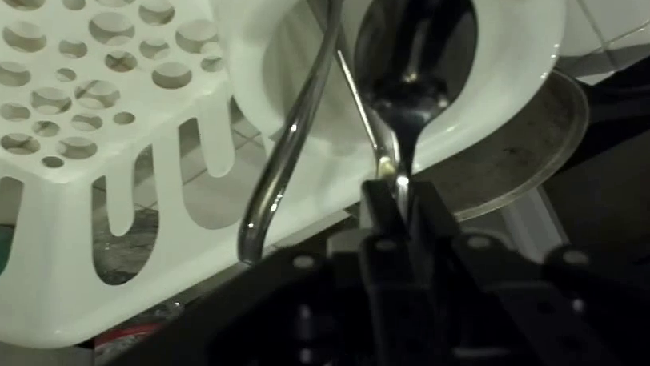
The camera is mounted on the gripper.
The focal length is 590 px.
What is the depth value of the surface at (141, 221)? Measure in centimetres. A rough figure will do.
39cm, roughly.

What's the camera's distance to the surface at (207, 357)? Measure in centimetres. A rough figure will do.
About 9cm.

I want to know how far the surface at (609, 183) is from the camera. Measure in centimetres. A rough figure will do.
Its depth is about 206cm.

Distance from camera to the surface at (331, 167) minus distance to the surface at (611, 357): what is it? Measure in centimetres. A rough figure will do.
The surface at (331, 167) is 19cm farther back.

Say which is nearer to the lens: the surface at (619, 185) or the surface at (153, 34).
I'd say the surface at (153, 34).

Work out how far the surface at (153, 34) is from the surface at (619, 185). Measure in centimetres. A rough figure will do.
They're about 209cm apart.

